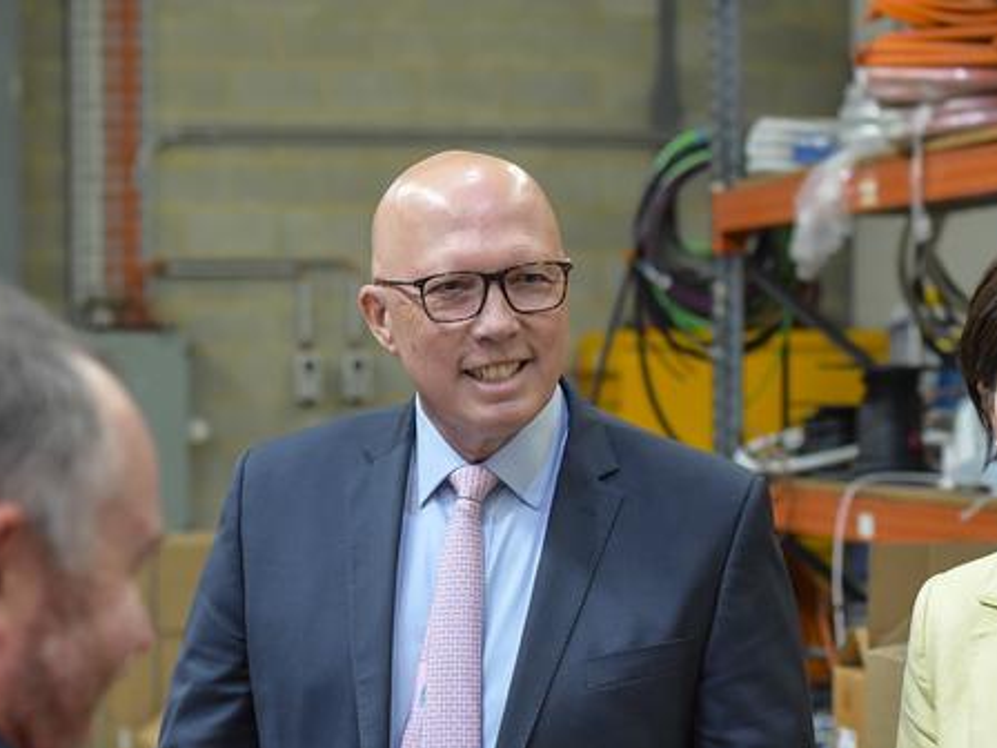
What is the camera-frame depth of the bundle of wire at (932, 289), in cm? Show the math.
Edges: (904, 222), (956, 357)
True size across the view ≈ 30.5 cm
Size in the image = √((956 - 904)² + (357 - 222)²) = 145 px
Focal length ≈ 2090 px
Distance = focal length × true size / size in the image = 2090 × 30.5 / 145 = 439.6 cm
